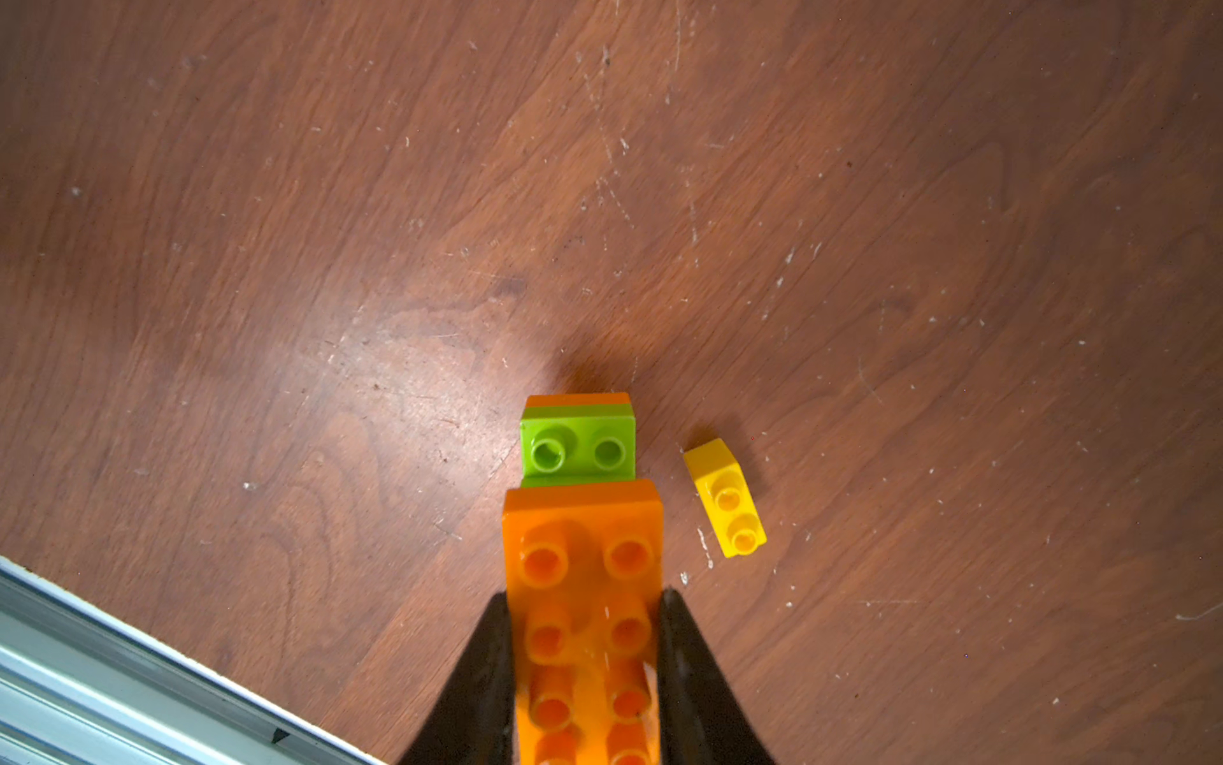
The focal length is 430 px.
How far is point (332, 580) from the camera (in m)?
0.175
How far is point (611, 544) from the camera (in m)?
0.081
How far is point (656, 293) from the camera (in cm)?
14.7
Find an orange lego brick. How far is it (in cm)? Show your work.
Pixel: (583, 535)
Endpoints: (513, 622), (657, 622)
Apparent size = 657 - 513 = 144 px
Real size: about 2.9 cm
Distance from the camera = focal length * real size / apparent size = 430 * 2.9 / 144 = 8.7 cm
